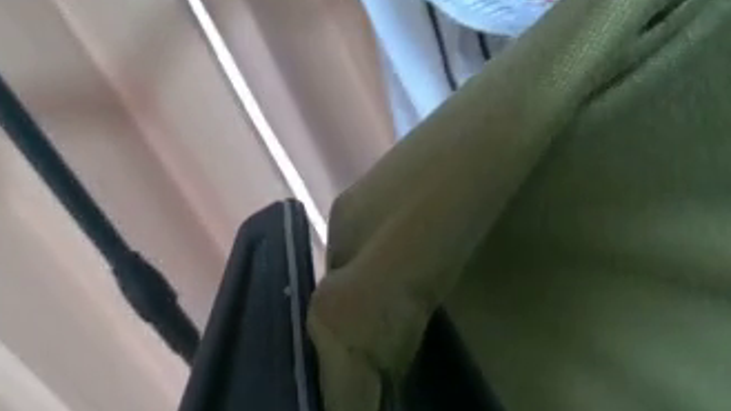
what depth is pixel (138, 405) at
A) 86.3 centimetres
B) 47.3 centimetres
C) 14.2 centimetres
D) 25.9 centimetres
A
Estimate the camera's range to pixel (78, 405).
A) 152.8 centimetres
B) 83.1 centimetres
B
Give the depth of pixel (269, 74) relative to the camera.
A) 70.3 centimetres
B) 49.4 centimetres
A
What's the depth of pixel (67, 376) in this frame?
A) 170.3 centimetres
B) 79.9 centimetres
B
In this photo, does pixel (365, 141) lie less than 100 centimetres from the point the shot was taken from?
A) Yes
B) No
A
